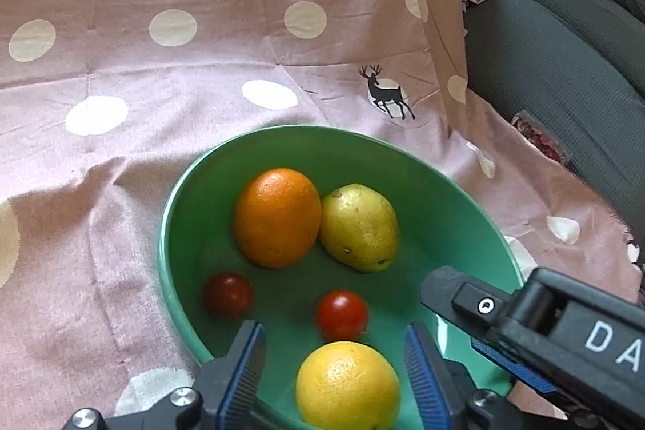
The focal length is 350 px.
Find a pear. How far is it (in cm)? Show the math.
Location: (359, 228)
Edge pixels: (355, 269), (363, 185)
Apparent size = √((363 - 355)² + (269 - 185)²) = 84 px
Physical size ≈ 5.7 cm
Distance from the camera = focal length · physical size / apparent size = 350 · 5.7 / 84 = 23.8 cm
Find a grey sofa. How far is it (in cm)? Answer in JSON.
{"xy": [624, 96], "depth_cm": 49.1}
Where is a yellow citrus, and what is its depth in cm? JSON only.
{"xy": [347, 389], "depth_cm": 14.5}
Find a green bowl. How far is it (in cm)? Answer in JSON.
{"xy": [459, 223], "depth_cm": 23.9}
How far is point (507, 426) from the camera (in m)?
0.06
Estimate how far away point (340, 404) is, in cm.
14.2
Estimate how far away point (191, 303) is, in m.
0.17
